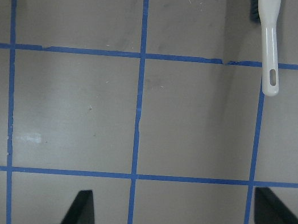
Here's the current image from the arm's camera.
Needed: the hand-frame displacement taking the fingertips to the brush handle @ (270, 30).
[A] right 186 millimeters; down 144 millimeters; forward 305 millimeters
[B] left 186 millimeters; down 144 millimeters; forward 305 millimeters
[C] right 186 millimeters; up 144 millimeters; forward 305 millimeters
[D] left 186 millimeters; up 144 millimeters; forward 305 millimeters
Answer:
[C] right 186 millimeters; up 144 millimeters; forward 305 millimeters
